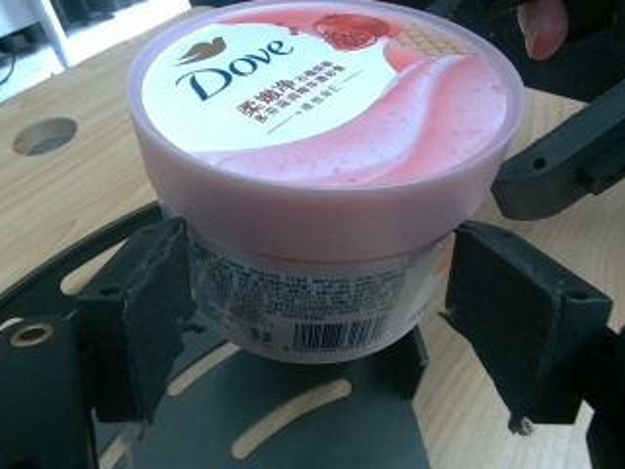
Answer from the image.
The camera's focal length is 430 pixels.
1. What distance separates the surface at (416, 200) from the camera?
Roughly 7.4 centimetres.
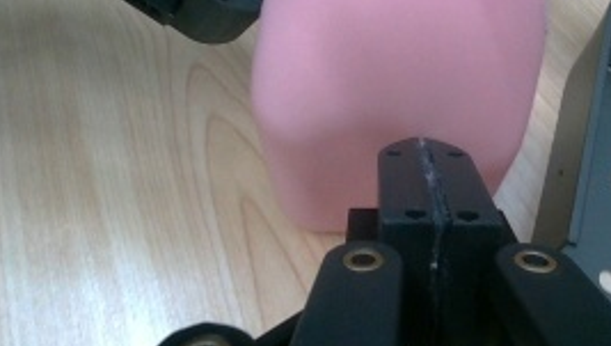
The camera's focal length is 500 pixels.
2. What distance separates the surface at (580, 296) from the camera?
Roughly 6.1 centimetres.
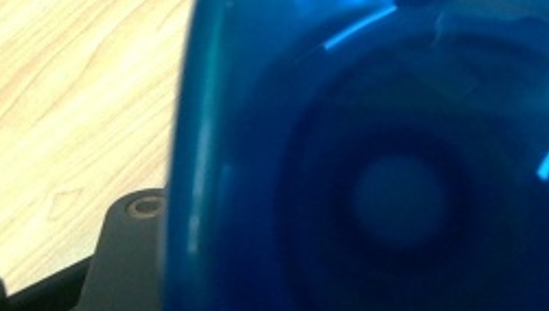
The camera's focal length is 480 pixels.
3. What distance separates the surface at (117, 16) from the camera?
Roughly 27.9 centimetres.
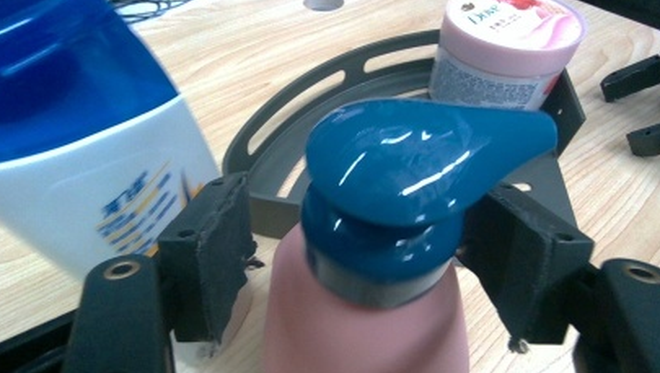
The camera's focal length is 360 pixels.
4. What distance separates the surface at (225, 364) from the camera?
Roughly 17.6 centimetres.
